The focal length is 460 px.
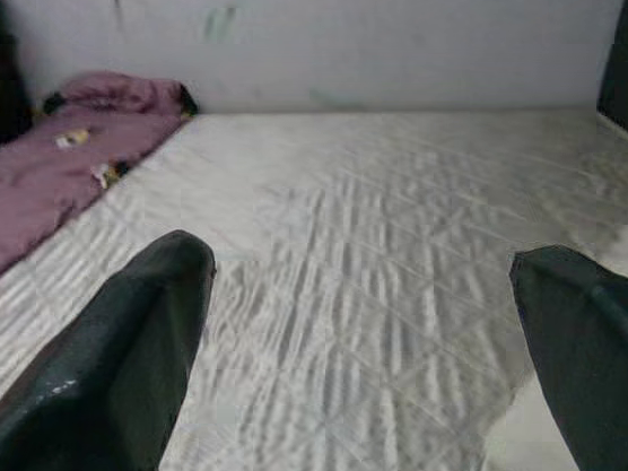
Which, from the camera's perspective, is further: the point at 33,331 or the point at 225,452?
the point at 33,331

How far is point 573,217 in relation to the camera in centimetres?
86.4

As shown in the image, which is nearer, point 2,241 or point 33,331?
point 33,331

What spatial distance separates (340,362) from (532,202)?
565 millimetres

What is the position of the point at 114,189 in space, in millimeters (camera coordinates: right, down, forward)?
(-472, -109, 1102)

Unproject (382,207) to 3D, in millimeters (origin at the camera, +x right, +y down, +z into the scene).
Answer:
(140, -57, 939)

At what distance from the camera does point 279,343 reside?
2.082 ft

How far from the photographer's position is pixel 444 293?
70.3 cm

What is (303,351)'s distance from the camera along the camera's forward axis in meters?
0.619

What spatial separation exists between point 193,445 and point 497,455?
32.0cm

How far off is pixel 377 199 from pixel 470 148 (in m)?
0.359

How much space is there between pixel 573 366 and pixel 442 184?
965mm

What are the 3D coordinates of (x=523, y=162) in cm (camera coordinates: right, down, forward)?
(49.7, -17.3, 107.8)

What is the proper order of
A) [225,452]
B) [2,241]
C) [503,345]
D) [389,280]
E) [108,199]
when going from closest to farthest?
[225,452] < [503,345] < [389,280] < [2,241] < [108,199]

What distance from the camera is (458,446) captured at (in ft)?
1.596

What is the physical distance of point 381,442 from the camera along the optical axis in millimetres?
497

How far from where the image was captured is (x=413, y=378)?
568 mm

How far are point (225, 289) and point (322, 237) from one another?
0.209 metres

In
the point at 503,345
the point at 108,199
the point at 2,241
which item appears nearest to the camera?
the point at 503,345

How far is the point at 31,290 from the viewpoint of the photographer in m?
0.792

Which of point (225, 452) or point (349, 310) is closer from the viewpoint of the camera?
point (225, 452)

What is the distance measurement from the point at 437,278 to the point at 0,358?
654mm

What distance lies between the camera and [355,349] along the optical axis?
2.017ft
